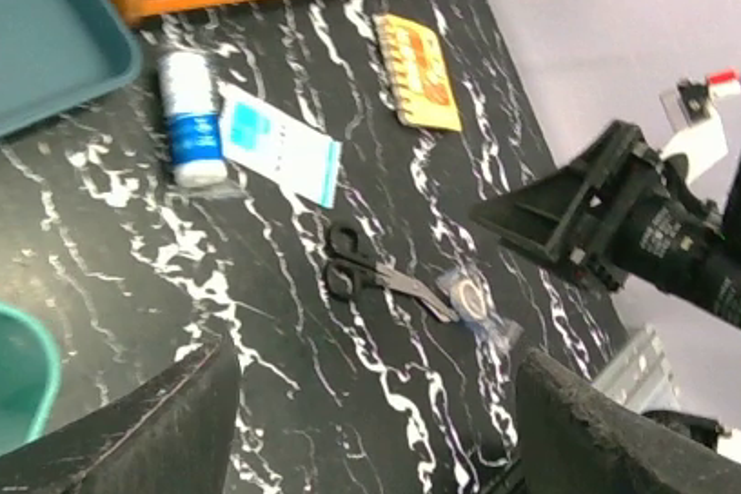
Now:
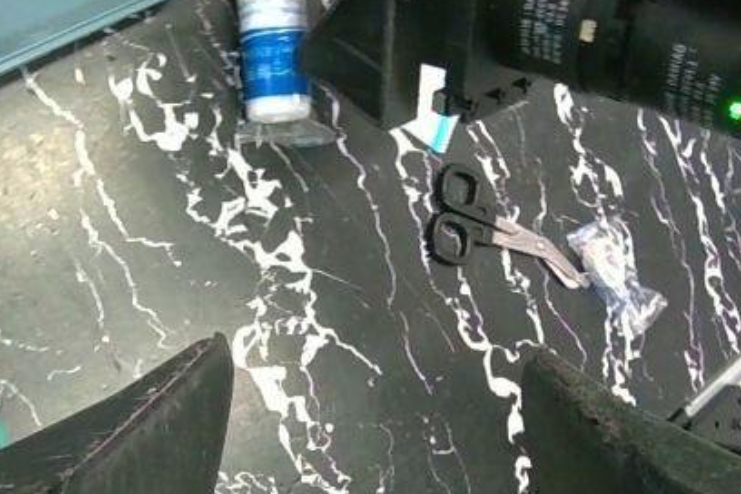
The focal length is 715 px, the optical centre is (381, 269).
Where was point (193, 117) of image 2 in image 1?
[133, 181]
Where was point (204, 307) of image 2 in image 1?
[149, 330]
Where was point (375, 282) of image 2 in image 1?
[285, 313]
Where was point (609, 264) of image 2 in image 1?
[472, 302]
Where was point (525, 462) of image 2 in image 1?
[427, 467]
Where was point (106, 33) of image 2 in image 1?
[62, 118]
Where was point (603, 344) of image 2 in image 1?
[477, 368]
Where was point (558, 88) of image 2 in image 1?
[414, 166]
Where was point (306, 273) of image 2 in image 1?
[230, 304]
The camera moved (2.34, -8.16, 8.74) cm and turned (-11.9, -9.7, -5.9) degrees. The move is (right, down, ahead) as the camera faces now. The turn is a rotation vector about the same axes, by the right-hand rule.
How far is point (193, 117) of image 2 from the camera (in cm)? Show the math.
In image 1: (133, 181)
Lens distortion: small
Without the rotation = (133, 181) rotated by (11.9, 9.7, 5.9) degrees = (271, 12)
Disparity in y = 12 - 117 = -105 px
Pixels from centre = 12 - 269 = -257 px
Depth = (focal length * move down - pixels from centre * move ahead) / disparity = (715 * (-8.16) - (-257) * 8.74) / (-105) = (-5834.4 - (-2246.18)) / (-105) = -3588.22 / (-105) = 34.2 cm
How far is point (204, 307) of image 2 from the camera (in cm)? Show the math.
In image 1: (149, 330)
Lens distortion: small
Without the rotation = (149, 330) rotated by (11.9, 9.7, 5.9) degrees = (279, 164)
Disparity in y = 164 - 307 = -143 px
Pixels from centre = 164 - 269 = -105 px
Depth = (focal length * move down - pixels from centre * move ahead) / disparity = (715 * (-8.16) - (-105) * 8.74) / (-143) = (-5834.4 - (-917.7)) / (-143) = -4916.7 / (-143) = 34.4 cm
